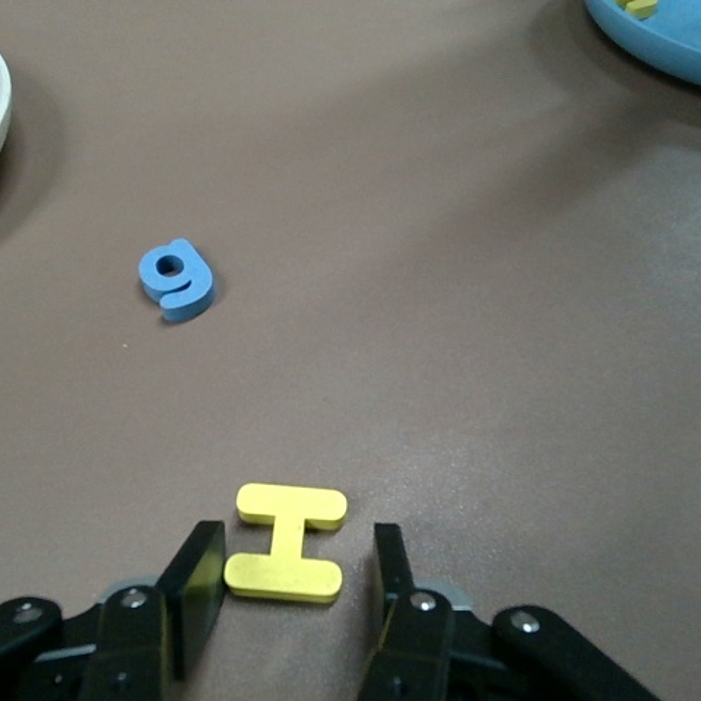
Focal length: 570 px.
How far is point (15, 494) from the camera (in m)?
0.170
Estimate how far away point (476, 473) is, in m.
0.176
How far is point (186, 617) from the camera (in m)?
0.124
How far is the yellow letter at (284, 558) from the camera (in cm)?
15.4
